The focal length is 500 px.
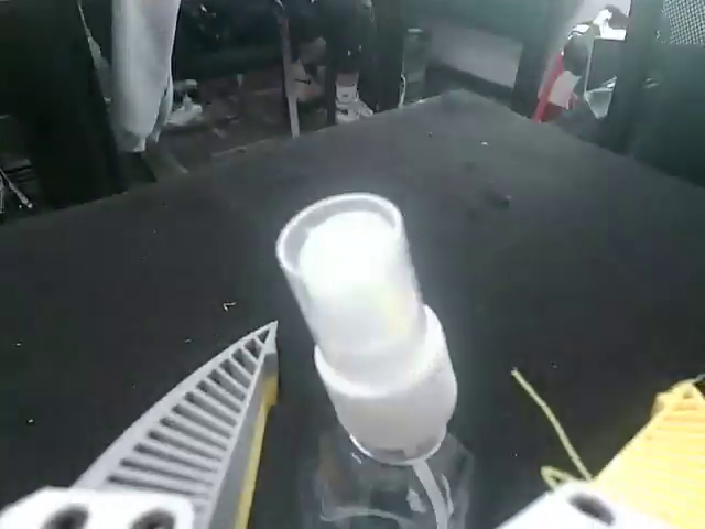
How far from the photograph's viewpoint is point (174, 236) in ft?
1.093

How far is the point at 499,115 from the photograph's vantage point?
19.69 inches

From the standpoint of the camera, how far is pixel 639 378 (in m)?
0.240

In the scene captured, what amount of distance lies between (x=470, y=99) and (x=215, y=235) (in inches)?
13.26

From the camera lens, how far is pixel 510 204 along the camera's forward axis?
365 mm

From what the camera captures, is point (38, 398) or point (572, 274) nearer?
point (38, 398)

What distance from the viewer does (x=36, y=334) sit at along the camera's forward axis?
0.264m

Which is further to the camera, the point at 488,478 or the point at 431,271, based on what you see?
the point at 431,271

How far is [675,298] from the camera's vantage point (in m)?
0.285

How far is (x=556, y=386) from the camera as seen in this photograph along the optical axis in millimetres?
236

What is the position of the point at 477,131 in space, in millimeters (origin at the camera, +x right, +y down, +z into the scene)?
(128, -118, 468)

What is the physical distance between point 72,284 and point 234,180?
0.478ft

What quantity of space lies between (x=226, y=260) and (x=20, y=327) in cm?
11.5

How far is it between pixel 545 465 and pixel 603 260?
15.7cm

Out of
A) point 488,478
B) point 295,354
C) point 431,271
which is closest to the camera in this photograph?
point 488,478

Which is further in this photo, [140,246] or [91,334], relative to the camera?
[140,246]

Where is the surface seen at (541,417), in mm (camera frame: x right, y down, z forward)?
(89, 70, 222)

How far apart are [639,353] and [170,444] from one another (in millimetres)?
242

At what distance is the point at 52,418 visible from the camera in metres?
0.221

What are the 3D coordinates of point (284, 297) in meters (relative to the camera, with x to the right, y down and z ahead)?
(-0.032, 0.022, 0.284)

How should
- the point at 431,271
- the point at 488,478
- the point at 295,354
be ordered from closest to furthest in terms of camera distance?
the point at 488,478, the point at 295,354, the point at 431,271

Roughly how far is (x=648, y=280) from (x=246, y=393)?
0.277 m

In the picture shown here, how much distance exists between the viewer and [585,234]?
33.5 centimetres
